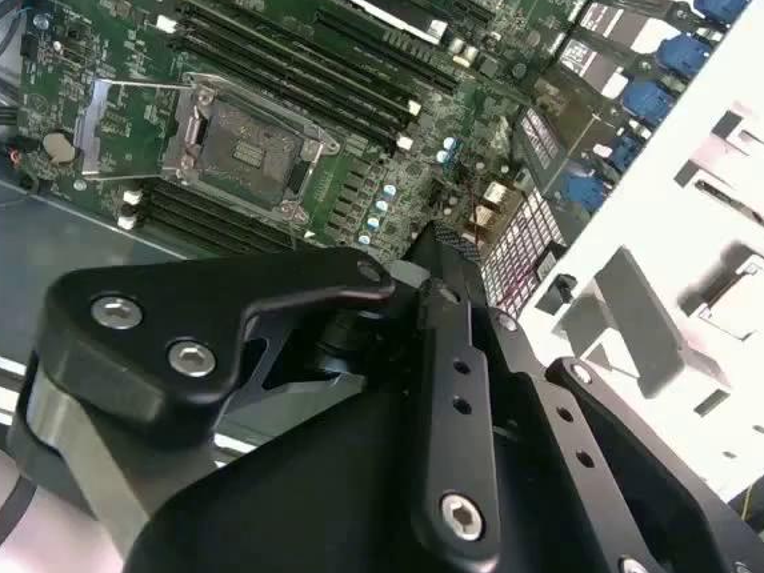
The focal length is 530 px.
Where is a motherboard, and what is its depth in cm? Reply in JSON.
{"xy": [226, 109], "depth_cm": 32.7}
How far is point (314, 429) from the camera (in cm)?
7.8
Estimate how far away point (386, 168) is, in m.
0.346
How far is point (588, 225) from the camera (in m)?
0.198
